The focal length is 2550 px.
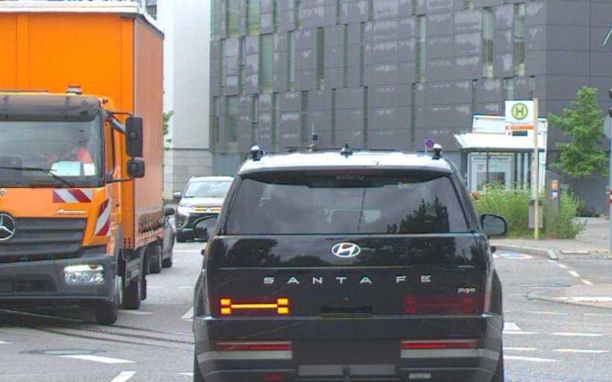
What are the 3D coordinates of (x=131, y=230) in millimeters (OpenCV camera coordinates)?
(-1874, 422, 27568)

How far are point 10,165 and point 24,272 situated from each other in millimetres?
1599

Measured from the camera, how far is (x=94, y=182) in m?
27.6

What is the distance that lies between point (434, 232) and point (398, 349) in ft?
2.25

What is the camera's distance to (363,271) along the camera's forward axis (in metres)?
14.3

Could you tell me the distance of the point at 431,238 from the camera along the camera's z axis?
14233 millimetres

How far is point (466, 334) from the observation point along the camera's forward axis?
47.5 ft

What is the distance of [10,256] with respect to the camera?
90.6 feet

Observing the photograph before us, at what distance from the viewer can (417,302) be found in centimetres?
1434

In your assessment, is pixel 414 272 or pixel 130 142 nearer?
pixel 414 272

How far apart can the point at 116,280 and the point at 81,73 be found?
2.94m

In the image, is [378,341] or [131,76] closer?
[378,341]

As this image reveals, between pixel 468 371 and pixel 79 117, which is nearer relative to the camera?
pixel 468 371

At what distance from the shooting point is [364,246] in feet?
46.7

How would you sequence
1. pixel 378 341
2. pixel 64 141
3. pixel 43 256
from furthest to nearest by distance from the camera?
1. pixel 64 141
2. pixel 43 256
3. pixel 378 341

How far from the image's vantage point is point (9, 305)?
28.1 metres

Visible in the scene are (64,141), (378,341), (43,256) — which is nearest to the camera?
(378,341)

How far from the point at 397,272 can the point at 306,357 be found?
716 mm

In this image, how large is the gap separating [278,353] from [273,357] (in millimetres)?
65

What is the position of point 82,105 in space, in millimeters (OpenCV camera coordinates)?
(-2429, -918, 27800)

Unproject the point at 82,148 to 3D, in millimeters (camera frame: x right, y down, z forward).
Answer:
(-2493, -478, 28565)

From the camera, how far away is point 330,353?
47.0 feet

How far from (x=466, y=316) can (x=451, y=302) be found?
125 millimetres
